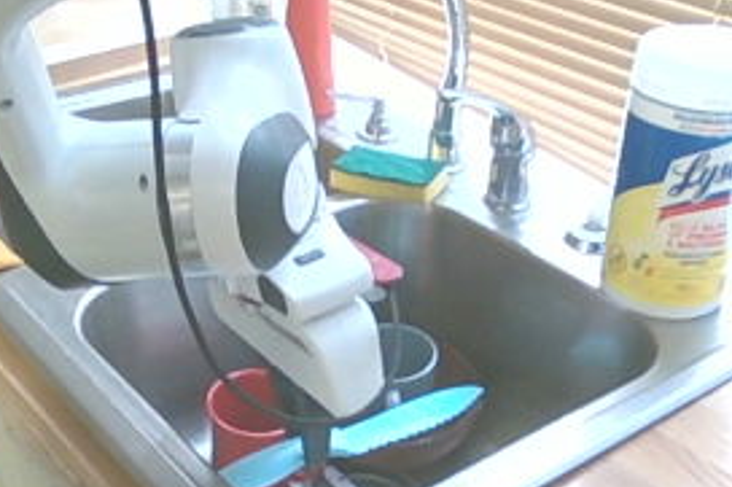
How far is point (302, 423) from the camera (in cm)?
81.3
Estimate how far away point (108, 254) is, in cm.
62.0
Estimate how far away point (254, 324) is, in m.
0.793
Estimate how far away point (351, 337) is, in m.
0.698
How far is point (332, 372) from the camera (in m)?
0.699
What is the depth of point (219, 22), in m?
0.636
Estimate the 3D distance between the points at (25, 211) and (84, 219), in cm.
3.6
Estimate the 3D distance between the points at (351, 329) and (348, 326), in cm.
0.3
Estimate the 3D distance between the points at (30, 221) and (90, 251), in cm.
3.7
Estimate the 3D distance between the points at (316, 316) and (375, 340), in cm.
4.6
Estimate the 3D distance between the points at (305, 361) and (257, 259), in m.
0.138
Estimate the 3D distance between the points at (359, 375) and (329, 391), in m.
0.025
